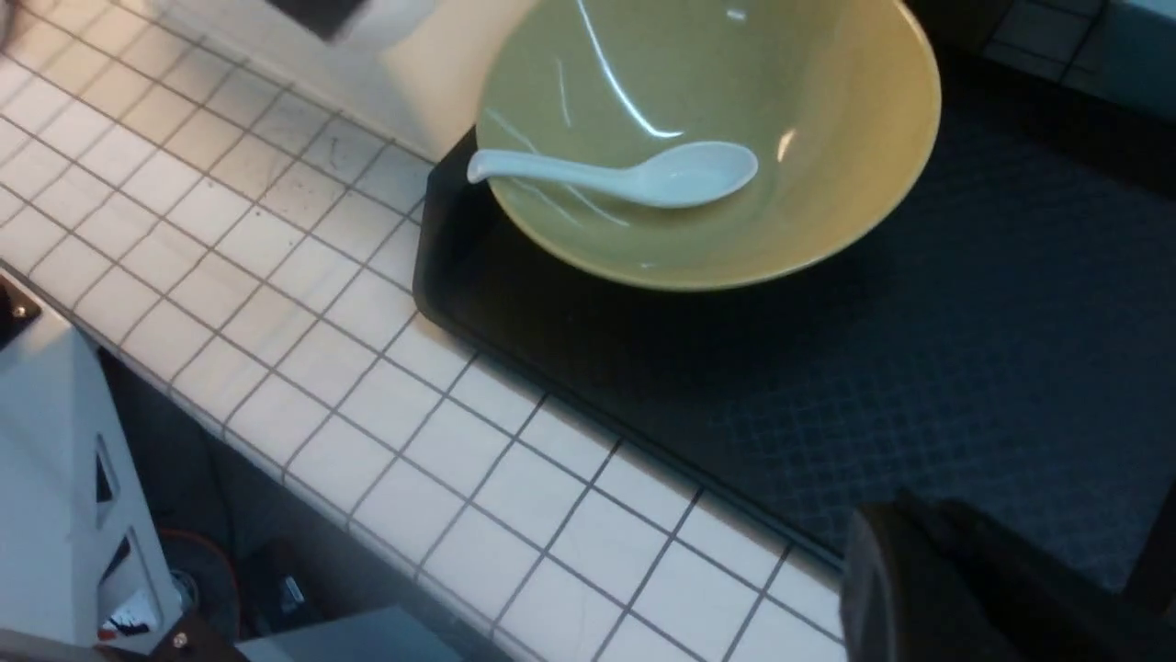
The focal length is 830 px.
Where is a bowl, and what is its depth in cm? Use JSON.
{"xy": [797, 79], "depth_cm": 42.6}
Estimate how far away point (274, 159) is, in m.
0.525
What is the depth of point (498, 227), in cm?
47.4
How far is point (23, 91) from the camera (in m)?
0.587
